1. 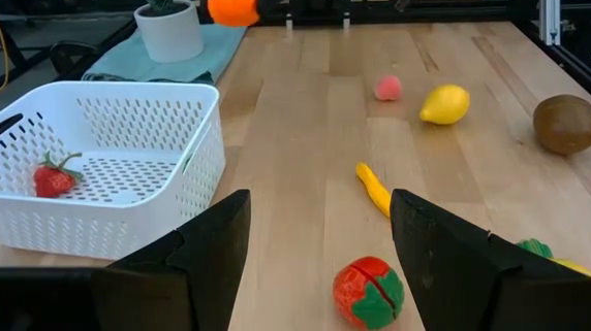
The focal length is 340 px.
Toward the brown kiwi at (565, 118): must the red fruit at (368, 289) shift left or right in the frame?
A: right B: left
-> A: right
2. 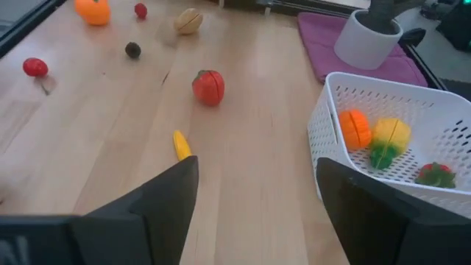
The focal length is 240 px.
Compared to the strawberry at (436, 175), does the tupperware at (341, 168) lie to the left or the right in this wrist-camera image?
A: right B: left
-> B: left
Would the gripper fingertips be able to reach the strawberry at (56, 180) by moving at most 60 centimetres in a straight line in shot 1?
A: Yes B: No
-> A: Yes
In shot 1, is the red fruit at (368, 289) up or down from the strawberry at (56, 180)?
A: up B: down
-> B: down
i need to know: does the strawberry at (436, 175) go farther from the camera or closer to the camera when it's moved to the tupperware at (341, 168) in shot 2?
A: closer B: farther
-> A: closer
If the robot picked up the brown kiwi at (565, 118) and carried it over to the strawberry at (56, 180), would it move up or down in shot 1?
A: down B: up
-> A: down
